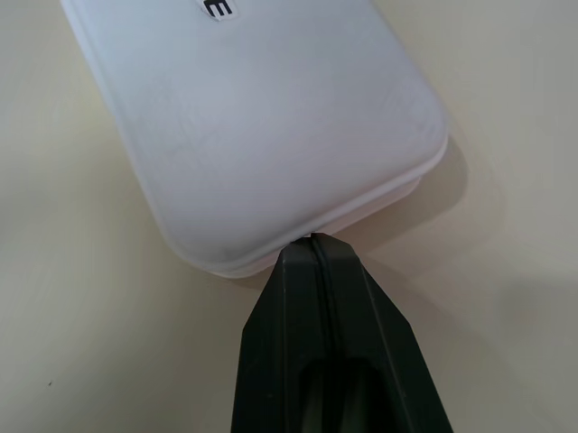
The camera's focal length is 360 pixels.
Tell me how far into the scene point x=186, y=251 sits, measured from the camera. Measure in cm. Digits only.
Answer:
8.4
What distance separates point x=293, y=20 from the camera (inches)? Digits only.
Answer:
4.0
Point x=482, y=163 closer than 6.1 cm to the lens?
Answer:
no
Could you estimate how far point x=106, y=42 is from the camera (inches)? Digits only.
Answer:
3.9
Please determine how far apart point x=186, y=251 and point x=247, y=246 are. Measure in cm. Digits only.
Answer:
1.5
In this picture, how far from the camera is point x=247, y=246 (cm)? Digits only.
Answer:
8.4
